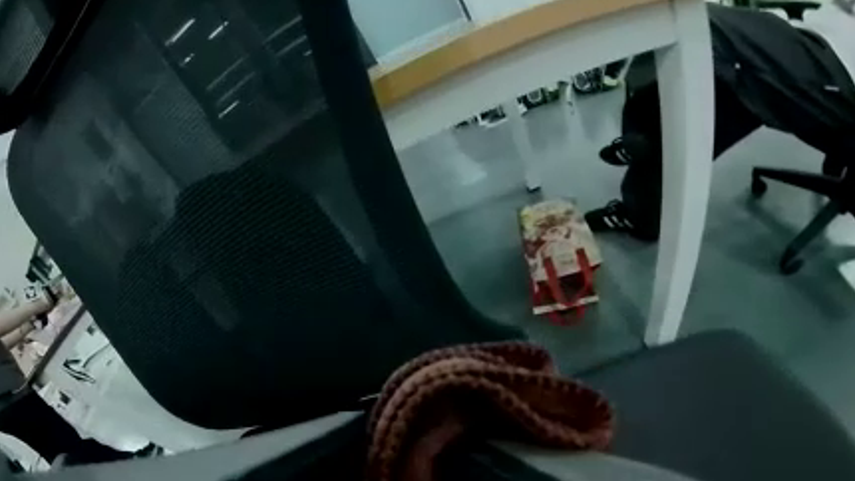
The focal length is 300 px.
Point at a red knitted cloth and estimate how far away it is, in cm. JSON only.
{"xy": [452, 412], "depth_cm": 7.9}
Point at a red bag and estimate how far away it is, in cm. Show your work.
Pixel: (561, 253)
Edge pixels: (525, 261), (598, 248)
Apparent size = √((598 − 525)² + (261 − 248)²) = 74 px
True size ≈ 20.6 cm
Distance from the camera = focal length × true size / apparent size = 300 × 20.6 / 74 = 83.5 cm
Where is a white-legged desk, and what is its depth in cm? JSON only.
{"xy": [671, 134], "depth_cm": 29.5}
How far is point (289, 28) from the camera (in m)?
0.162
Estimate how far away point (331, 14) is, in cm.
15.6
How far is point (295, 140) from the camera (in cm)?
19.6
